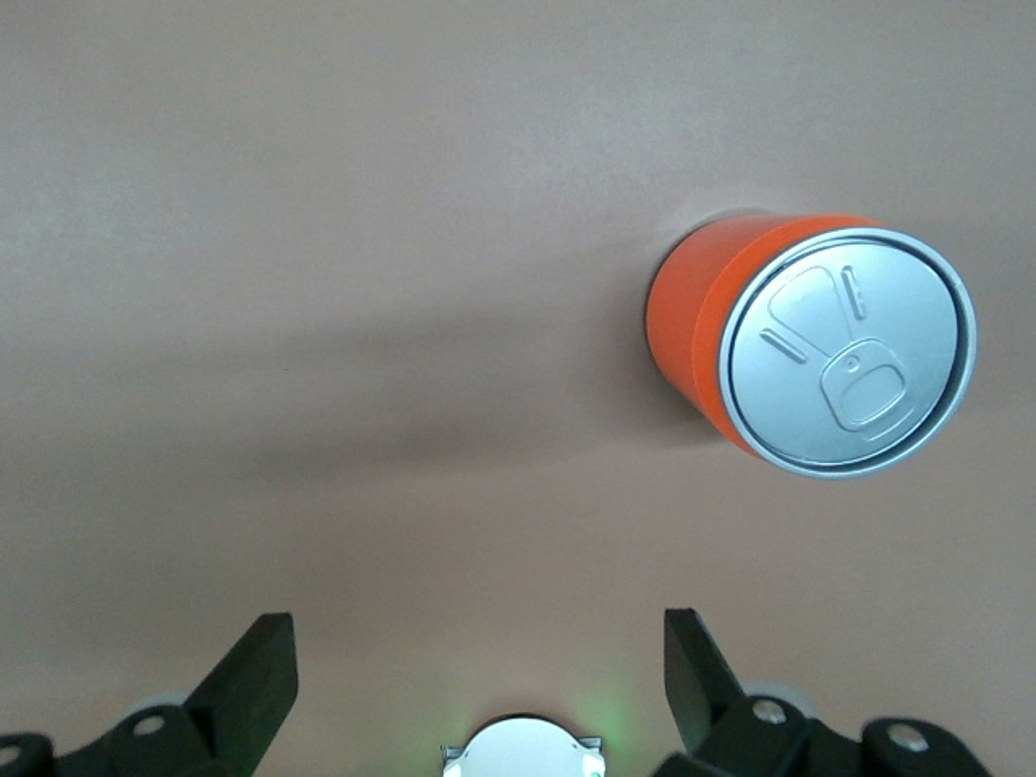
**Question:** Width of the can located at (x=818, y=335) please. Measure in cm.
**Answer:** ~16.1 centimeters

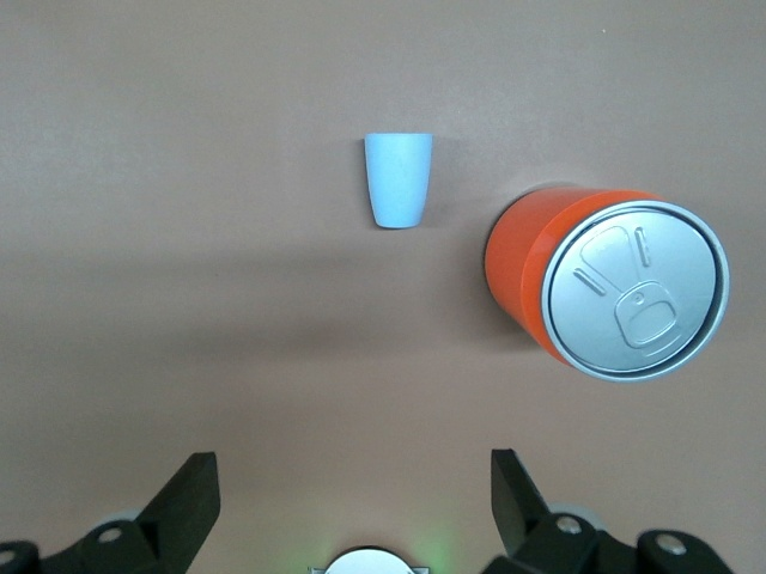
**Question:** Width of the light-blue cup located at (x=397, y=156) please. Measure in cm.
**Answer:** ~6.9 centimeters

